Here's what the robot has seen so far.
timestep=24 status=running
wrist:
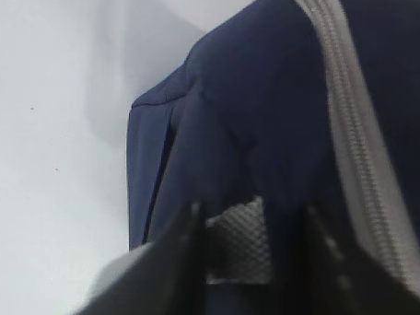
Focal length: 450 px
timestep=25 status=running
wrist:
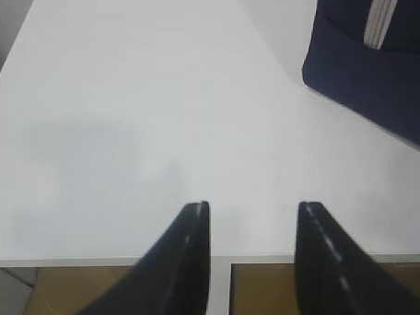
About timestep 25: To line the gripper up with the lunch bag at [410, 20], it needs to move 0.09 m right.
